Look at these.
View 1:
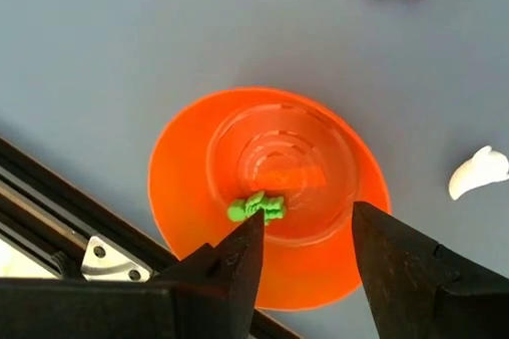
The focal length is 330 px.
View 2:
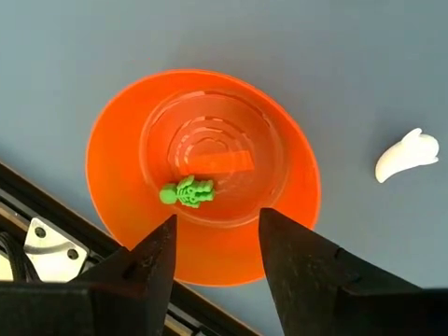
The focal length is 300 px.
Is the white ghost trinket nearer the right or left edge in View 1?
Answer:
right
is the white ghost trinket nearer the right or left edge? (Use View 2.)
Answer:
right
